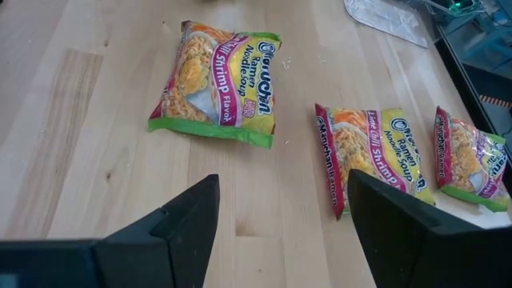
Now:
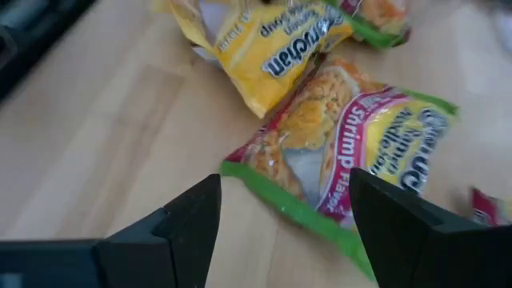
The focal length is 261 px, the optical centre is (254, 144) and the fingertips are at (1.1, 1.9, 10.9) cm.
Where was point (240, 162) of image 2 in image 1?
[161, 116]
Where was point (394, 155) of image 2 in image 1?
[250, 76]
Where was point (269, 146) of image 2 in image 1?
[175, 98]
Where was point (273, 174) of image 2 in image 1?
[185, 114]
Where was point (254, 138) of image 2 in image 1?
[164, 97]
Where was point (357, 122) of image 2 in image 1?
[222, 64]
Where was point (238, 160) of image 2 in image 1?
[159, 115]
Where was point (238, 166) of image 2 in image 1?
[160, 120]
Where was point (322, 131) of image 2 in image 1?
[203, 76]
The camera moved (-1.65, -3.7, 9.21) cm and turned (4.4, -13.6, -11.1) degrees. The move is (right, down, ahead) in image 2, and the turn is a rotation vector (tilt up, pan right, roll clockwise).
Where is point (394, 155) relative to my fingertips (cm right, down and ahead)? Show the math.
Match in image 1: (250, 76)
Lens distortion: small
Corrected for the turn = (250, 76) rotated by (-4.4, 13.6, 11.1) degrees = (324, 102)
Parallax in x = 324 - 394 = -70 px
Pixels from centre = 324 - 254 = 70 px
Depth = (focal length × move right - pixels from centre × move ahead) / parallax = (261 × (-1.65) - 70 × 9.21) / (-70) = (-430.65 - 644.7) / (-70) = -1075.35 / (-70) = 15.4 cm
Right of the camera = (x - centre x) × depth / focal length = (394 - 254) × 15.4 / 261 = 8.3 cm
Down from the camera = (y - centre y) × depth / focal length = (155 - 144) × 15.4 / 261 = 0.6 cm
Offset = (right, down, depth) - fingertips = (8.3, 0.6, 15.4) - (1.1, 1.9, 10.9) = (7.2, -1.3, 4.5) cm
Would closing now pinch that exact spot? no
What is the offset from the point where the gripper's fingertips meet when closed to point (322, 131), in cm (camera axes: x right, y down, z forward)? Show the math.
Match in image 1: (203, 76)
Lens distortion: small
Corrected for the turn = (203, 76) rotated by (-4.4, 13.6, 11.1) degrees = (277, 95)
Parallax in x = 277 - 322 = -45 px
Pixels from centre = 277 - 254 = 23 px
Depth = (focal length × move right - pixels from centre × move ahead) / parallax = (261 × (-1.65) - 23 × 9.21) / (-45) = (-430.65 - 211.83) / (-45) = -642.48 / (-45) = 14.3 cm
Right of the camera = (x - centre x) × depth / focal length = (322 - 254) × 14.3 / 261 = 3.7 cm
Down from the camera = (y - centre y) × depth / focal length = (131 - 144) × 14.3 / 261 = -0.7 cm
Offset = (right, down, depth) - fingertips = (3.7, -0.7, 14.3) - (1.1, 1.9, 10.9) = (2.6, -2.6, 3.4) cm
Would closing now pinch that exact spot? no
